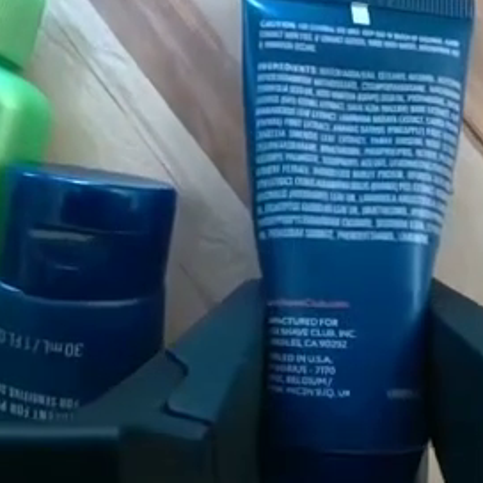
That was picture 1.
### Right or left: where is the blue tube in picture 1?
Right

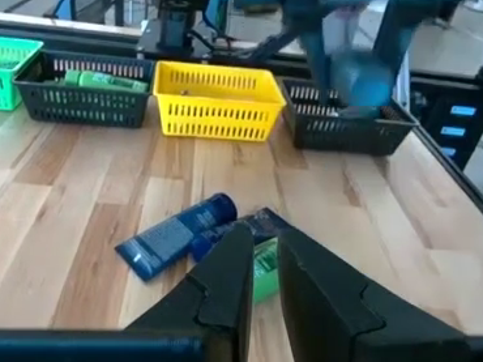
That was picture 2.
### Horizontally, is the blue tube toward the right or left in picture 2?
Left

